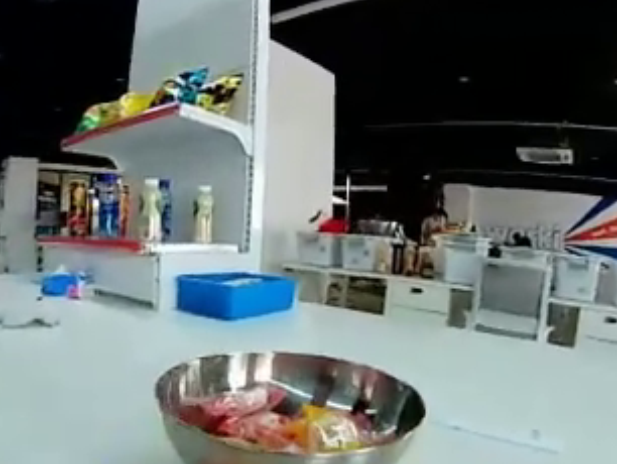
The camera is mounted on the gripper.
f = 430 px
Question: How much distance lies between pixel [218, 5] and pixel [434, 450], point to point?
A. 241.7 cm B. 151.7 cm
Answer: B

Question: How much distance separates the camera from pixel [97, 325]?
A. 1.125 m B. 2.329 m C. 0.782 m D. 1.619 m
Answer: C

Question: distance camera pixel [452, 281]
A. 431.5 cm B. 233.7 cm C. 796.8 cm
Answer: B

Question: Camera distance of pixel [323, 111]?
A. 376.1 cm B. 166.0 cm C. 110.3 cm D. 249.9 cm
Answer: A

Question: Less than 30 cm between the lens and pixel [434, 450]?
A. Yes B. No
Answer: B

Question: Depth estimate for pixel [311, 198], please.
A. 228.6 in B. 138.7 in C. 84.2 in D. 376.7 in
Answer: B

